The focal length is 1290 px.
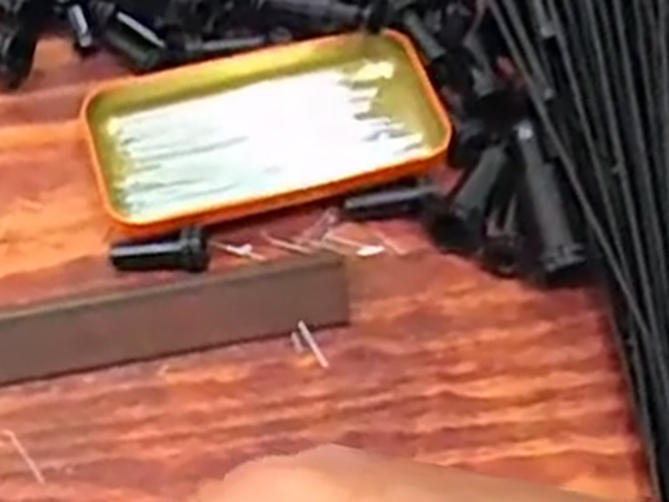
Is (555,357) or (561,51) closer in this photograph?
(555,357)

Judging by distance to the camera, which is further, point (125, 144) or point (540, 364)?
point (125, 144)

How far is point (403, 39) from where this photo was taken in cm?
55.9

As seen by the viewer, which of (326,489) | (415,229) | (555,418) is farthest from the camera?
(415,229)

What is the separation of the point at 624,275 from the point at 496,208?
0.060 metres

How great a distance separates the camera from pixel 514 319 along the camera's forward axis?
19.95 inches

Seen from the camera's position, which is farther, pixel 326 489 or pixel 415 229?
pixel 415 229

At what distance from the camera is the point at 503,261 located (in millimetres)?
510

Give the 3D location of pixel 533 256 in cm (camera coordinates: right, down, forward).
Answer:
(7.7, 0.2, 50.8)

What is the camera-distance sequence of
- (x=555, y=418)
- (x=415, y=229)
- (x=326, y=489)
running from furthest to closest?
(x=415, y=229) → (x=555, y=418) → (x=326, y=489)

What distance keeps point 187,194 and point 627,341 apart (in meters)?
0.183

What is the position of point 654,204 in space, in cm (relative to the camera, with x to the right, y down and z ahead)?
(12.0, -1.7, 50.0)

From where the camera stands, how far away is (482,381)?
0.487 m

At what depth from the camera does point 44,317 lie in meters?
0.485

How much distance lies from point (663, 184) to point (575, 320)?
6.1 centimetres

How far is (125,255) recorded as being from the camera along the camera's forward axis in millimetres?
508

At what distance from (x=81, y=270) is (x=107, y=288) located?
1.6 centimetres

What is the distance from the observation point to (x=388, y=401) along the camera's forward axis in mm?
484

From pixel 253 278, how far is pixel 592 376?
13.2cm

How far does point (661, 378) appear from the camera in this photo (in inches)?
18.48

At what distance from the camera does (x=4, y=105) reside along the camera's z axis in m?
0.565

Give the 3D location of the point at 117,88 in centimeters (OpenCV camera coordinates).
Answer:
(-9.2, -6.9, 54.3)

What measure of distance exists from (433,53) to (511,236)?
0.095m
